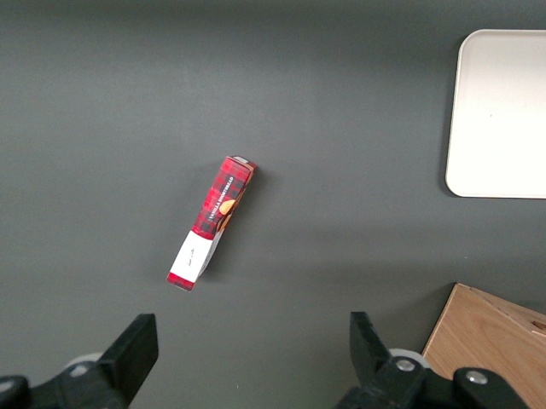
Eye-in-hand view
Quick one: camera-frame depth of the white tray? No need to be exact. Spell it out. Fifty-five centimetres.
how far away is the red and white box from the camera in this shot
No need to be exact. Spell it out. Forty-seven centimetres.
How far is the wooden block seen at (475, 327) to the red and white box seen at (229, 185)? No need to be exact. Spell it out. Forty-two centimetres.
